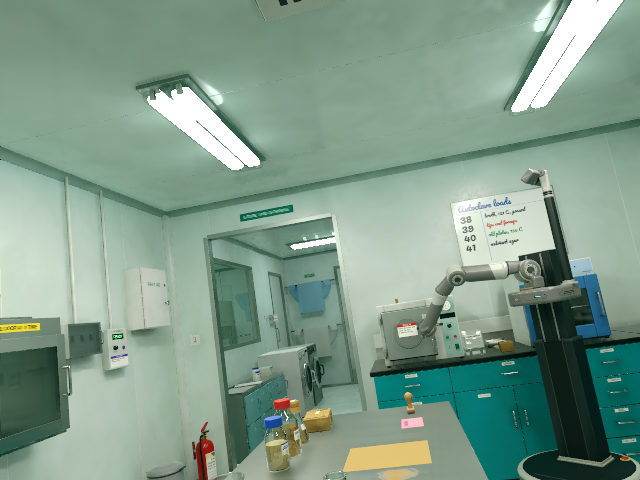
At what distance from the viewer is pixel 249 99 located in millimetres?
2412

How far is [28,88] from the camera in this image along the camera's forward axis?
2.014 meters

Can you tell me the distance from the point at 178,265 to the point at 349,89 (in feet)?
8.256

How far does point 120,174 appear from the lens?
3183mm

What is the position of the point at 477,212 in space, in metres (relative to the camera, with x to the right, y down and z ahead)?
(1.308, -0.228, 3.839)

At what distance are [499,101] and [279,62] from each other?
155.8 cm

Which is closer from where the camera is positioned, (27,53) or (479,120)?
(27,53)

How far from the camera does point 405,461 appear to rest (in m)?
1.260

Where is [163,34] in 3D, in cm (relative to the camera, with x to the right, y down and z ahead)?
(-60.8, -79.8, 179.5)

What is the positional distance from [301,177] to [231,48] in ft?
6.419

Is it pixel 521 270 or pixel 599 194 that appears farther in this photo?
pixel 599 194

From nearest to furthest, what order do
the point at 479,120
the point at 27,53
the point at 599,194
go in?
the point at 27,53, the point at 479,120, the point at 599,194

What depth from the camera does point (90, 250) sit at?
3.181 m

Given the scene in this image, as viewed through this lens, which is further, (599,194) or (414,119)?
(599,194)

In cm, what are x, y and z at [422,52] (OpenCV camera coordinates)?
(49.1, -89.8, 221.3)

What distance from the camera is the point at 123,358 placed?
10.610 feet

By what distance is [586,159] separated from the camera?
3.764m

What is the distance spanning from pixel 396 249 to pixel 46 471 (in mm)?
2815

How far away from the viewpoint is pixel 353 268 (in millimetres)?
3965

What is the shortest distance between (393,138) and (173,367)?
8.736 ft

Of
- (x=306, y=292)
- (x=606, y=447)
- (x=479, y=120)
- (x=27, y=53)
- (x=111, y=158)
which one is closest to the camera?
(x=27, y=53)

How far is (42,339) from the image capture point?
232.5cm

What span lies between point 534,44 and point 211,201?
2.846 meters
